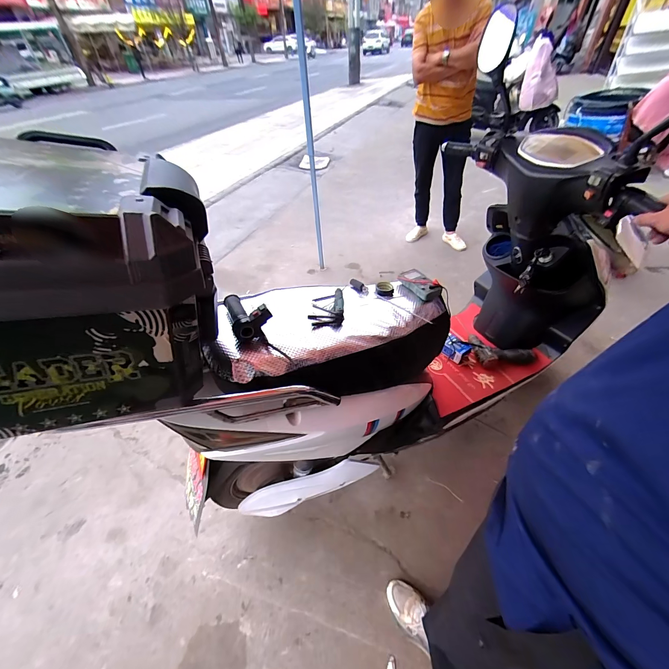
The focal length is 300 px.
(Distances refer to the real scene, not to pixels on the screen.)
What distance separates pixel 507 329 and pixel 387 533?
848 millimetres

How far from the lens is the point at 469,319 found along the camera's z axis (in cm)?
124.6

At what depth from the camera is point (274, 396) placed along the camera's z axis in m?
0.540

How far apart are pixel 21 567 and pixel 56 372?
1.175 meters

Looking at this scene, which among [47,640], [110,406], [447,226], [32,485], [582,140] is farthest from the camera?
[447,226]

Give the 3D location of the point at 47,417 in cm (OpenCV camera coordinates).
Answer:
(-33.0, 9.6, 34.3)

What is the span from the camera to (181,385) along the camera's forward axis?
1.317 ft

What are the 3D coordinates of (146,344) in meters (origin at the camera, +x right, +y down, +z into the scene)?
(-0.217, 0.012, 0.344)

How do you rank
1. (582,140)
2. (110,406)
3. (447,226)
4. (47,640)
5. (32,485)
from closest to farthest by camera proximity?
(110,406)
(582,140)
(47,640)
(32,485)
(447,226)

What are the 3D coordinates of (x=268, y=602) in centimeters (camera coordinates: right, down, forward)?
(-20.4, 83.6, 92.9)

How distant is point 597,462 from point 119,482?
1.476 m

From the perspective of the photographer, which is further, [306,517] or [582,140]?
[306,517]

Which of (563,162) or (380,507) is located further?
(380,507)

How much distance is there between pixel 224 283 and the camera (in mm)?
2040

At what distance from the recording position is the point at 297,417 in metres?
0.602

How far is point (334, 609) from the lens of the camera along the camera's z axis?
911 mm

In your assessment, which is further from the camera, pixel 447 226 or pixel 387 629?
pixel 447 226

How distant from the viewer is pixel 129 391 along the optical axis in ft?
1.214

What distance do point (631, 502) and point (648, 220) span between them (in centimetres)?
57.5

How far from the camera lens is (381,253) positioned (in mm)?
2308

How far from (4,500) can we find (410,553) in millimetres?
1476

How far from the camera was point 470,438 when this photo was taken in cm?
120.8

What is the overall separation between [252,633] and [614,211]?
4.612 ft
